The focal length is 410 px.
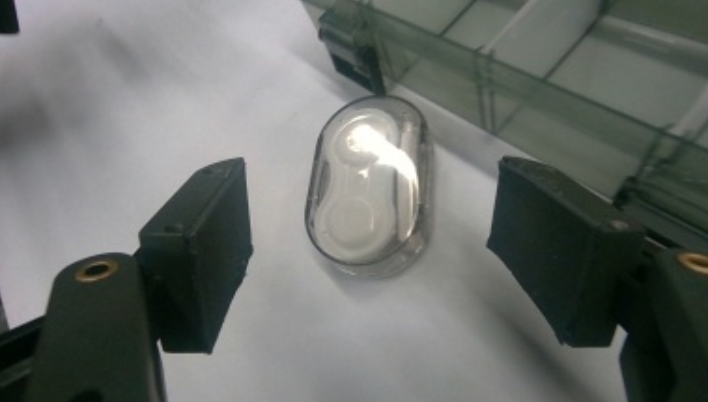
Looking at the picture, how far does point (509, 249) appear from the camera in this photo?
0.098m

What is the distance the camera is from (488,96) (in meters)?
0.122

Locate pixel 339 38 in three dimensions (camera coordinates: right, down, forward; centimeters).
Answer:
(-0.6, -6.0, 14.8)

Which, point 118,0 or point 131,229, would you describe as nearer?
point 131,229

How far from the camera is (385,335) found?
0.420ft

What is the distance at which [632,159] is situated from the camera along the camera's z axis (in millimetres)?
93

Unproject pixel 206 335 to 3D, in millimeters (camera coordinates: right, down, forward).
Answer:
(-28, 25, 76)

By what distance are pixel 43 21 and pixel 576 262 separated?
15.67 inches

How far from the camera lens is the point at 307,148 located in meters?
0.169

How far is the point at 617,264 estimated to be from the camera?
0.070 meters

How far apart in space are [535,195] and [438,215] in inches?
2.12

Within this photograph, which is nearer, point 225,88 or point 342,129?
point 342,129

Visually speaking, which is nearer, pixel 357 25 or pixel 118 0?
pixel 357 25

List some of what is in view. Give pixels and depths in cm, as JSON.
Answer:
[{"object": "case", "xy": [368, 186], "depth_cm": 13.2}]

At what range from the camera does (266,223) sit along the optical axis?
0.526ft

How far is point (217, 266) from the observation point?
80 millimetres

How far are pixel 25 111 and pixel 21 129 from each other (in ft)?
0.054

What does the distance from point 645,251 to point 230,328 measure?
0.416 ft
